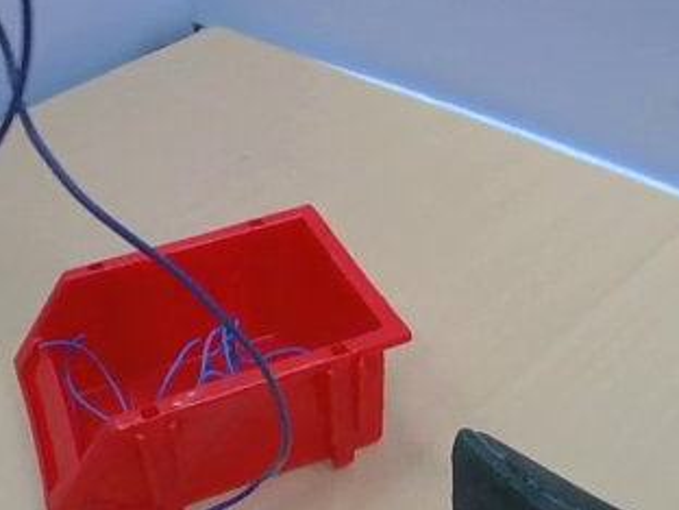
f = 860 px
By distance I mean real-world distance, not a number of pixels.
<question>For the log: distance between pixel x=164, y=53 and pixel x=534, y=46? Tell me briefly.</question>
<answer>I get 0.355m.</answer>
<question>Okay, pixel x=453, y=369 versus pixel x=164, y=53: which one's closer to the camera? Tell me briefly.</question>
<answer>Pixel x=453, y=369 is in front.</answer>
<question>which is nearer, pixel x=316, y=378 or pixel x=593, y=195
Tell me briefly.</question>
<answer>It's pixel x=316, y=378.</answer>
<question>What's the range from the camera to pixel x=440, y=465? Tell me briefly.</question>
<answer>Estimated at 0.428m.</answer>
<question>Straight-line distance, pixel x=453, y=369 to pixel x=440, y=465? Tell me briefly.</question>
<answer>It's about 0.070m.</answer>
<question>How far is pixel x=534, y=46 from me, looking through this camera? Tell me briefly.</question>
<answer>Pixel x=534, y=46 sits about 0.657m away.</answer>
<question>Tell me the distance from the camera to pixel x=482, y=166. Tell me briefly.</question>
<answer>Looks like 0.653m.</answer>
<question>Find the real distance, not the image one, between pixel x=593, y=195 and pixel x=316, y=378. Tell me briefly.</question>
<answer>approx 0.313m</answer>
